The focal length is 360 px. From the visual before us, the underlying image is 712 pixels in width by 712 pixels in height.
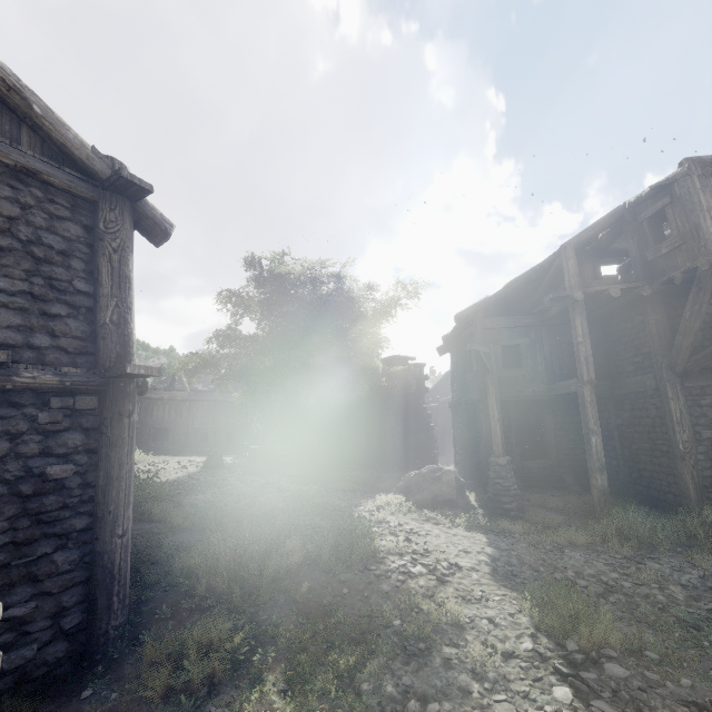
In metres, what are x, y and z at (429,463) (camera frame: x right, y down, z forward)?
(4.75, 6.90, 22.88)

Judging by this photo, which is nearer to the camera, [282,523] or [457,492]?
[282,523]

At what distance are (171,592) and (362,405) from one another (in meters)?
17.5

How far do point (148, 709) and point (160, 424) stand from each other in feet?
104

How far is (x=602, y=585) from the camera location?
623 cm

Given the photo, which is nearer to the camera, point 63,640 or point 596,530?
point 63,640

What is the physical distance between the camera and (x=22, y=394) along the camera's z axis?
4.31m

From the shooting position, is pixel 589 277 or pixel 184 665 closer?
pixel 184 665

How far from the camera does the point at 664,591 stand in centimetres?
613

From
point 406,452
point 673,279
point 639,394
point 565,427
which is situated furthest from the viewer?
point 406,452

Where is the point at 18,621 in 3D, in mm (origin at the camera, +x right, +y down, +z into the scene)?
(-3846, 3022, 4055)

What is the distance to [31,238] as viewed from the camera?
466 centimetres

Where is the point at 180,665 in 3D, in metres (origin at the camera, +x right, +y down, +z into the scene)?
(-2.11, 3.72, 4.28)

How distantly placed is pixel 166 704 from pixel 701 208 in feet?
47.3

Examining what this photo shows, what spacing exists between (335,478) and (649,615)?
11708mm

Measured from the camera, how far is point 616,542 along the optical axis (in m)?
7.71

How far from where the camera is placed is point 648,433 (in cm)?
1127

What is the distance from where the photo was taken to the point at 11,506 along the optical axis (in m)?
4.07

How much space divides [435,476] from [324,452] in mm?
7975

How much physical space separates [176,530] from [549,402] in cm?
1433

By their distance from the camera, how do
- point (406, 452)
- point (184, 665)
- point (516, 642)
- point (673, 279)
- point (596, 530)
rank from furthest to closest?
point (406, 452) > point (673, 279) > point (596, 530) > point (516, 642) > point (184, 665)

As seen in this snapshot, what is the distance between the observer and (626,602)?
582 cm

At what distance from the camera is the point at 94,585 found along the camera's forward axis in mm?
4652
